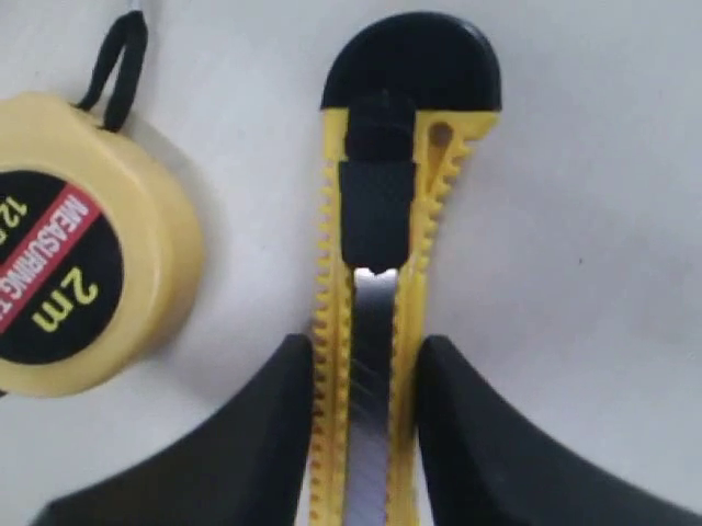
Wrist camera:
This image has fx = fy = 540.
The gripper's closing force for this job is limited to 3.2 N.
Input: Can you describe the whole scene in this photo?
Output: A utility knife lies between two dark gripper fingers on a plain, pale surface. To its left is a round tape measure with a dark cord loop, partly cut off by the edge of the photo.
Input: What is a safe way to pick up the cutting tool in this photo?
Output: Grip the handle with the blade retracted.
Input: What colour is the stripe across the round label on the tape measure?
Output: Red.
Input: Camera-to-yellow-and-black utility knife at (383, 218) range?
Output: Approximately 10.7cm.
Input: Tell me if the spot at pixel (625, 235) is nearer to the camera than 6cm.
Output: no
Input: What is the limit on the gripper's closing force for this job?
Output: The closing force is limited to 3.2 N.
